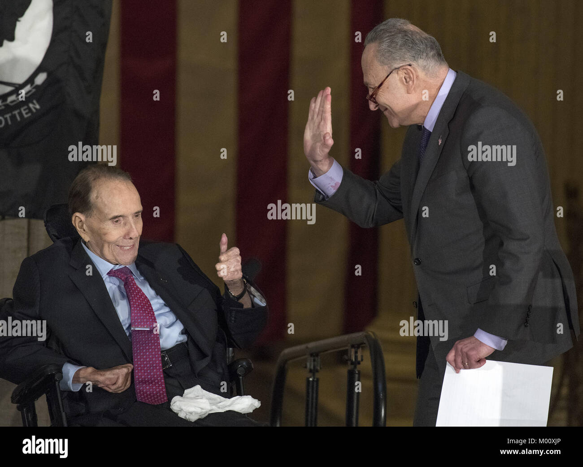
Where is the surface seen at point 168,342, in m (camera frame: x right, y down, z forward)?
(-0.44, 0.39, 5.39)

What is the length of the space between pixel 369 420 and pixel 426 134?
480cm

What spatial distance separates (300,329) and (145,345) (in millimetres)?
4653

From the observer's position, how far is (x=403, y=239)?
9789mm

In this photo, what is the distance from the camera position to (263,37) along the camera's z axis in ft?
31.1

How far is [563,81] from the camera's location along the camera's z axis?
8.83 meters

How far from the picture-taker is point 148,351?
5141 mm

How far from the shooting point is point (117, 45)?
8789 mm

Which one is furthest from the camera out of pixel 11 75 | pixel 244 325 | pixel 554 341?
pixel 11 75

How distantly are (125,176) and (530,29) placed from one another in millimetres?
4195

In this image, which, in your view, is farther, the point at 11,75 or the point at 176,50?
the point at 176,50

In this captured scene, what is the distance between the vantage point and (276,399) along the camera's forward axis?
6.70 metres

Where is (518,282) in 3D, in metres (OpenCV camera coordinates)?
(0.65, 0.14, 4.34)

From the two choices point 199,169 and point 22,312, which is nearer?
point 22,312

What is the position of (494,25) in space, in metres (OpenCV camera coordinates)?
(1.23, -1.26, 9.13)

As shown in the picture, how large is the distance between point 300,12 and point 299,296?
1.83 metres

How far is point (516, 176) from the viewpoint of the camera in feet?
14.5

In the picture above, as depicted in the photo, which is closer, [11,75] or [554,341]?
[554,341]

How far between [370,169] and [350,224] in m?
0.40

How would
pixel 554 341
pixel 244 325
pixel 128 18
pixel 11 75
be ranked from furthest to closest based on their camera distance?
pixel 128 18 → pixel 11 75 → pixel 244 325 → pixel 554 341

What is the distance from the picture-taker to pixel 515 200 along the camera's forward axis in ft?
14.4

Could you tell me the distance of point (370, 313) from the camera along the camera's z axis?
9.98 meters

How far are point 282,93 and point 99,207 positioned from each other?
4.36m
